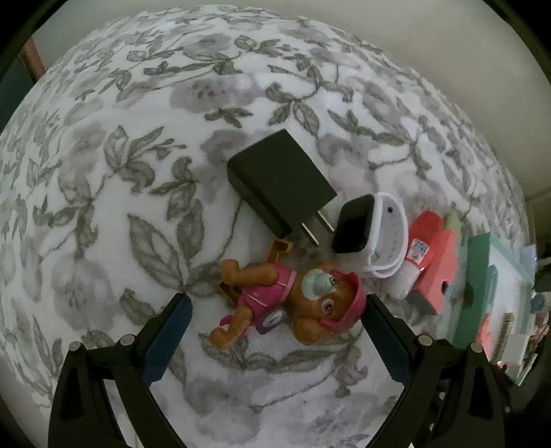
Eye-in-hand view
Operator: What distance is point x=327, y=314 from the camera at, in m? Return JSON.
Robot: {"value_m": 0.091}
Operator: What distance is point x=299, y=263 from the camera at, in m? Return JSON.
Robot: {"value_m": 0.126}
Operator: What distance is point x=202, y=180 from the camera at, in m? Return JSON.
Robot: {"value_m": 0.127}
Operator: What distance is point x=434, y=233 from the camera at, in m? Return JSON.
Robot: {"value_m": 0.125}
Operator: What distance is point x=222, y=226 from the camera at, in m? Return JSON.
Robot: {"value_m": 0.123}
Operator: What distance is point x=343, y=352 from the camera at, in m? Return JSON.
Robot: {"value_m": 0.118}
